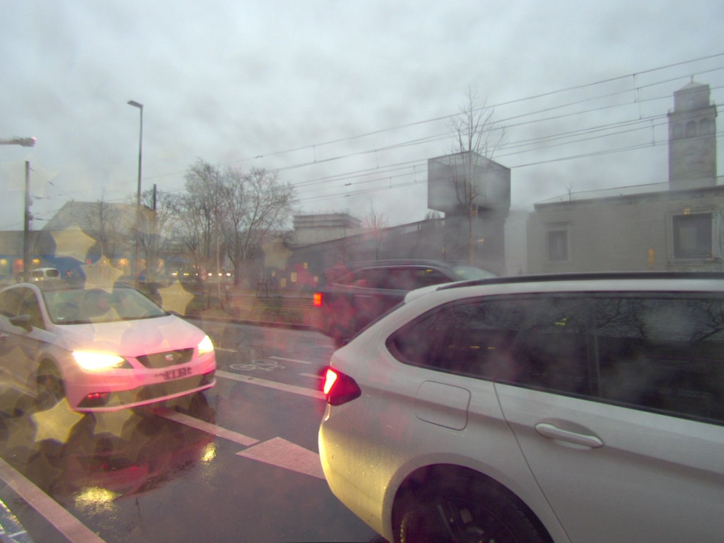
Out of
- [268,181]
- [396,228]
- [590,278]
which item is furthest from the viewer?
[268,181]

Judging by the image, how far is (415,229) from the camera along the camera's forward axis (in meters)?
46.5

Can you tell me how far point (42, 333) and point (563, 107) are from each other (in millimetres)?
5279

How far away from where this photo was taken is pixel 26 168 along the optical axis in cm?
3228

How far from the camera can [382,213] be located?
26018mm

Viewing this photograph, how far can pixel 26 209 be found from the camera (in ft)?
106

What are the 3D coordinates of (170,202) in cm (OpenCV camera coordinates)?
(-3066, -1080, 7079)

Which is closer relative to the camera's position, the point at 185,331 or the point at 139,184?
the point at 185,331

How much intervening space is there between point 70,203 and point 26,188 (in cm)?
314

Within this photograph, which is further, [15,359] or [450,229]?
[450,229]

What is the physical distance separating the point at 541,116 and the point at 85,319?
641 centimetres

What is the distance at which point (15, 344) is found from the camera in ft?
16.5

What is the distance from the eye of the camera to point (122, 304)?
21.5ft

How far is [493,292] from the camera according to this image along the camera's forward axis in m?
2.12

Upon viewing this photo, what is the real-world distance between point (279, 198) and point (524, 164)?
77173 millimetres

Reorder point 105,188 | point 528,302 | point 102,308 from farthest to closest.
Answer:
1. point 105,188
2. point 102,308
3. point 528,302

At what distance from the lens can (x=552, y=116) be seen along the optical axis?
176 centimetres

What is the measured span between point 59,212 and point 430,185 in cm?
3343

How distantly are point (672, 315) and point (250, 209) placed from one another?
72768mm

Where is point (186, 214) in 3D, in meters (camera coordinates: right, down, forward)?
(-25.42, -7.99, 63.83)

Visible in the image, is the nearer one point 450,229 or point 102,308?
point 102,308

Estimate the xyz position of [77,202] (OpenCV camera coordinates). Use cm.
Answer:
(-2302, -545, 3531)

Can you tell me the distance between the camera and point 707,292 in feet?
5.35
